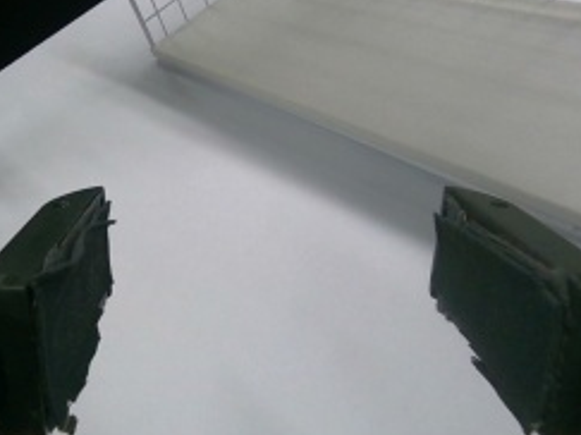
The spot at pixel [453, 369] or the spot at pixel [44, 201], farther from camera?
The spot at pixel [44, 201].
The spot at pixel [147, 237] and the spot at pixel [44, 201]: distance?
0.103 metres.
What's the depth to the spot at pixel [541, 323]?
0.076 metres.
